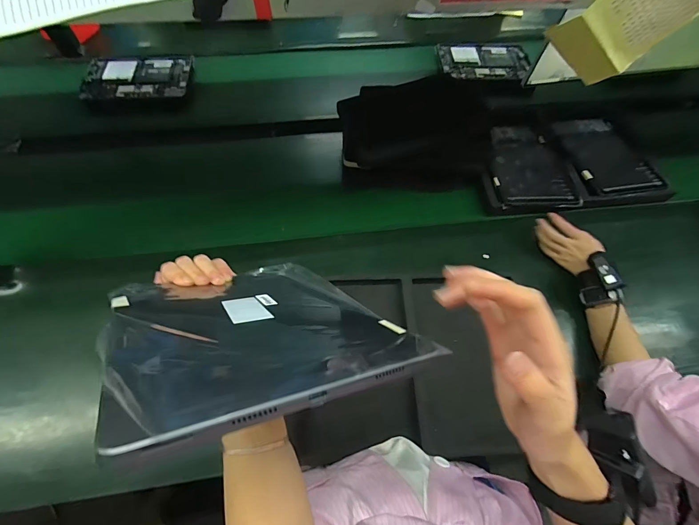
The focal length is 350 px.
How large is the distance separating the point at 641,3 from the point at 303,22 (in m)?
1.083

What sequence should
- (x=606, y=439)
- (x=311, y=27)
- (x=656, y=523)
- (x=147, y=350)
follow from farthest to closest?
(x=311, y=27) > (x=656, y=523) > (x=606, y=439) > (x=147, y=350)

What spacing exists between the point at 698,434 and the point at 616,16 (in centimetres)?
54.0

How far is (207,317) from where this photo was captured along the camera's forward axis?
10.66 inches

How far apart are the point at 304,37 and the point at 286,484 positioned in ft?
4.447

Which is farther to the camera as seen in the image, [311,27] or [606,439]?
[311,27]

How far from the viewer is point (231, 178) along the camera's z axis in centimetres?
80.5

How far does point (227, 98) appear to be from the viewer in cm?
101.9

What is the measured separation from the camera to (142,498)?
95.4 cm

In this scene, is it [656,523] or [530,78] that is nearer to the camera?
[656,523]

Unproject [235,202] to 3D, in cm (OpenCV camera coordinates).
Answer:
(-25.1, -13.3, 76.5)

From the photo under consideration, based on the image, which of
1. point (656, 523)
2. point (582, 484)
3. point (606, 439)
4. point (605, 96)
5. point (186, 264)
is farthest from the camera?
point (605, 96)

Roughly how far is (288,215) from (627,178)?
0.808 meters

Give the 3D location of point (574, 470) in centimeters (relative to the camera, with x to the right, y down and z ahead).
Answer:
(15.4, 14.2, 23.8)

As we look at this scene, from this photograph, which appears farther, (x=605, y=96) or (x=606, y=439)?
(x=605, y=96)

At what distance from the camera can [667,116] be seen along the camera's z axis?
0.908 m

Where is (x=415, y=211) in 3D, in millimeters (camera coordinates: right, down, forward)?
(147, -115, 775)

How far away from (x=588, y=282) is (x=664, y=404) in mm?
220

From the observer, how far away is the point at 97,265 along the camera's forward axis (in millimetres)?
701

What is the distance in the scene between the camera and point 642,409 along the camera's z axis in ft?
1.692

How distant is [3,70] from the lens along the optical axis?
0.946 m

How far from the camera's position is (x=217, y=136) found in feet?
3.557

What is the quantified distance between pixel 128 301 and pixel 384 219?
586 millimetres
